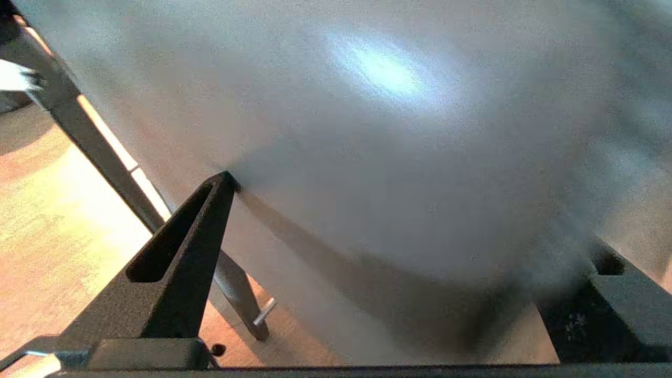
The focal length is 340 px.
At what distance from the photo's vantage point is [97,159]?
0.580m

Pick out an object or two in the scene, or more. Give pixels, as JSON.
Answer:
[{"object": "backrest", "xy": [394, 131]}]

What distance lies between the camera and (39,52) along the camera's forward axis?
46.6 centimetres
